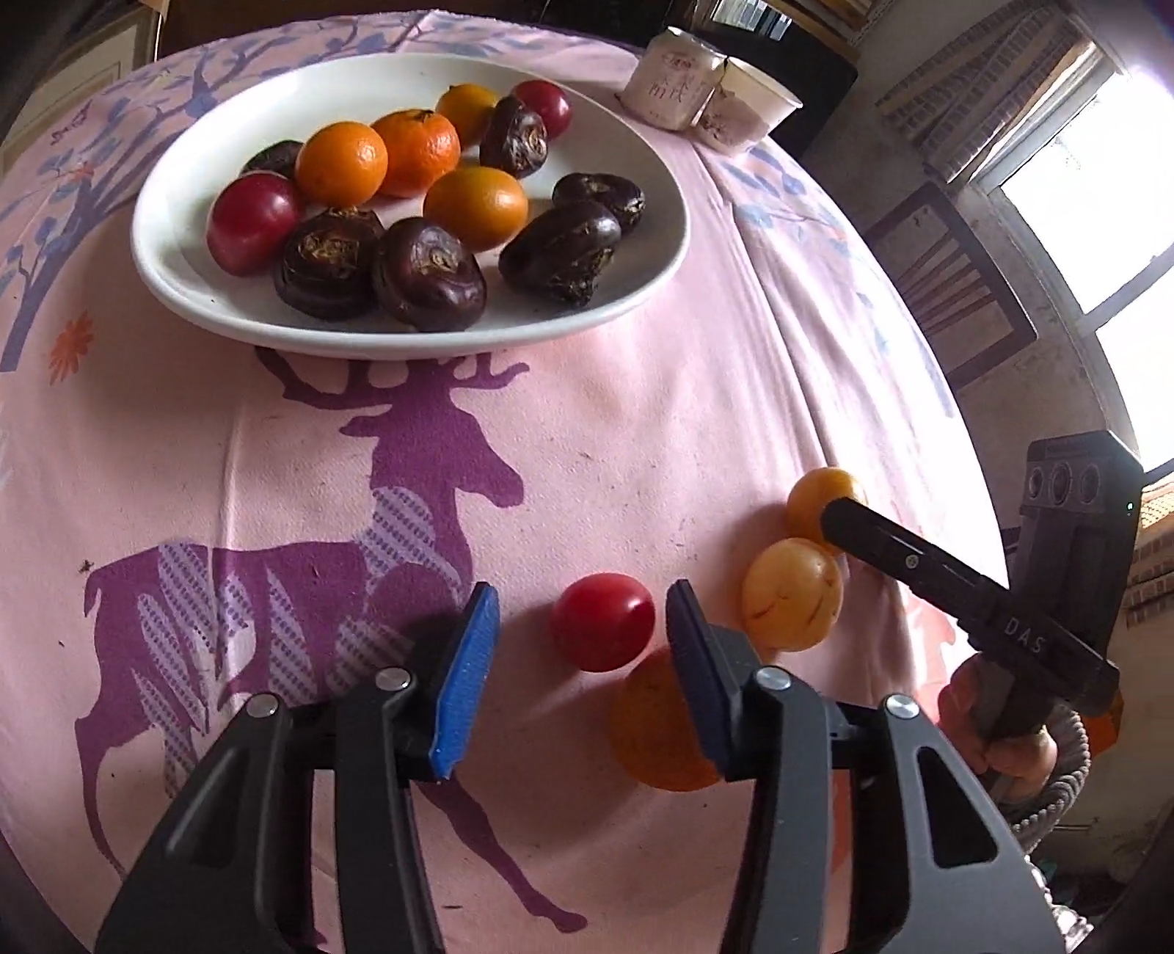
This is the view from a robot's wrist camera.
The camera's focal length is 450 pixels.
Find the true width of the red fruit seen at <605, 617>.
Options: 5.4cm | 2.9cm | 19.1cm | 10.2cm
2.9cm
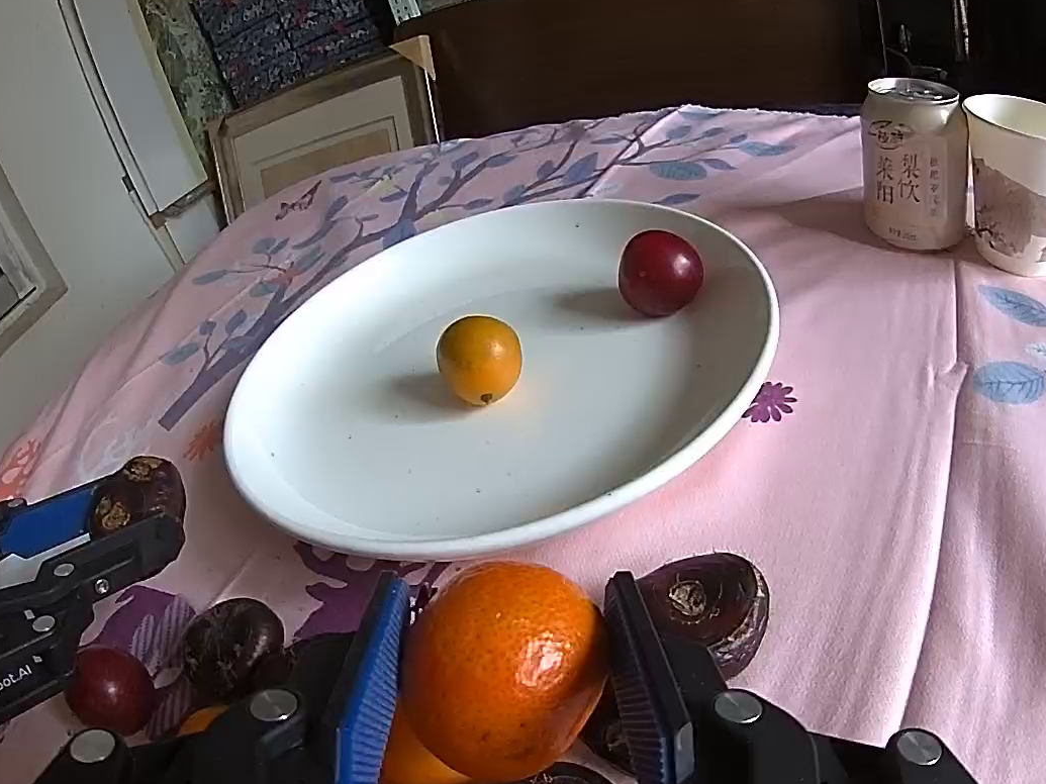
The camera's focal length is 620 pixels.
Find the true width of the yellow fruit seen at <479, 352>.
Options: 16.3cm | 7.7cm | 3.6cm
3.6cm
